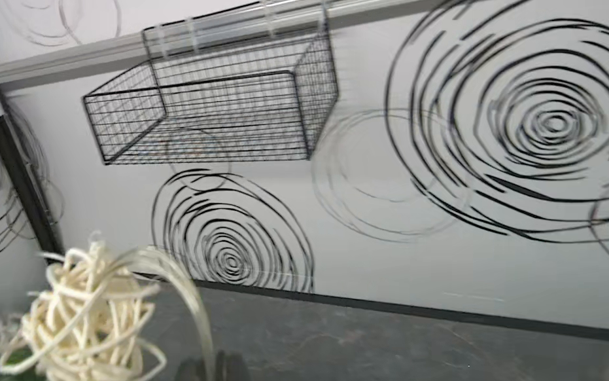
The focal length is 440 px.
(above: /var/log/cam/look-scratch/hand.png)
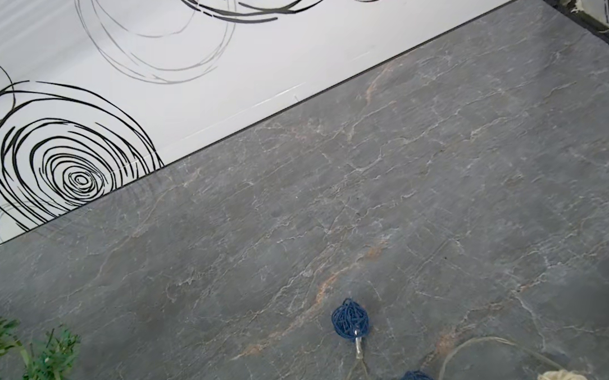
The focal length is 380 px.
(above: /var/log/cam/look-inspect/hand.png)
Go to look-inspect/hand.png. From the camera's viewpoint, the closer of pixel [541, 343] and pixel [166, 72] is pixel [541, 343].
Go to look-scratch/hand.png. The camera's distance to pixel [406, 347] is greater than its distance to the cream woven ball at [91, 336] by 54.2 centimetres.
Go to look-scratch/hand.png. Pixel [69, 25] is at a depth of 64.0 centimetres.
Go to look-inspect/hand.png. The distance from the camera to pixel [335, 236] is 37.8 centimetres.
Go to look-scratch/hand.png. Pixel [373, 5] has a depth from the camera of 49.1 centimetres.
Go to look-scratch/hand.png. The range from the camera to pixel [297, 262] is 75.6 centimetres.
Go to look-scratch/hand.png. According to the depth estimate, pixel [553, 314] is 66.2 centimetres from the camera.
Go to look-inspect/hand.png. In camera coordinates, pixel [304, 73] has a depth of 57.0 centimetres.
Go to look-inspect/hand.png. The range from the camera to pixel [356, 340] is 30.0 centimetres.
